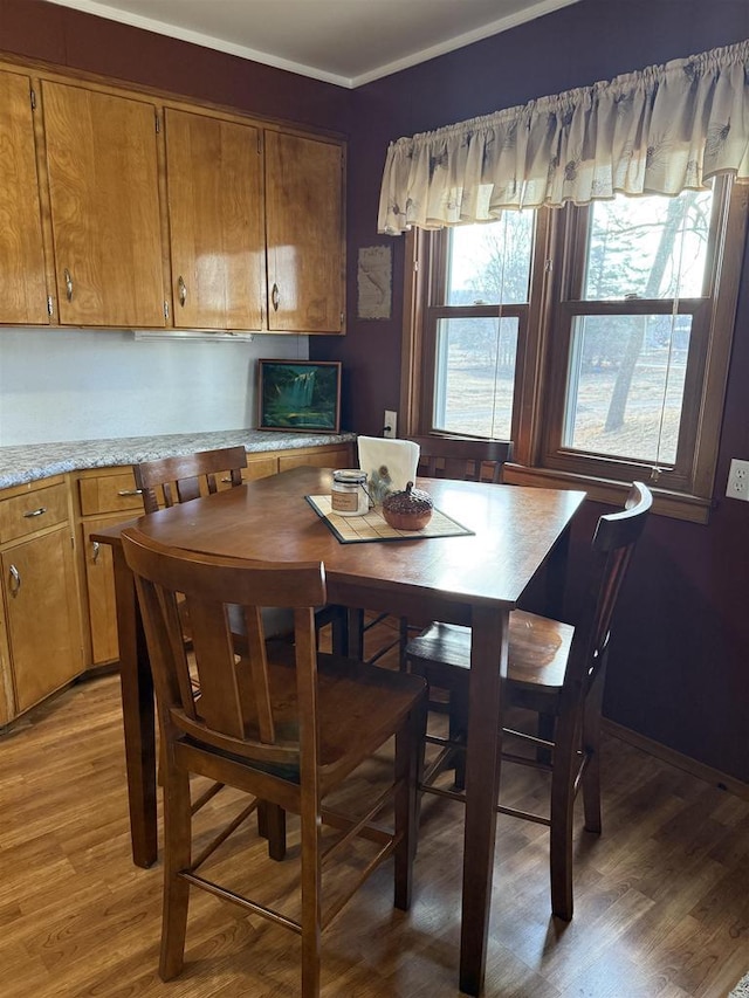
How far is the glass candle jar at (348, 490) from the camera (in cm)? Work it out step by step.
Endpoints: (350, 469), (350, 516)
Physical size ≈ 13.1 cm
Apparent size = 516 − 469 = 47 px
Focal length ≈ 710 px
Depth = focal length × physical size / apparent size = 710 × 13.1 / 47 = 197.9 cm
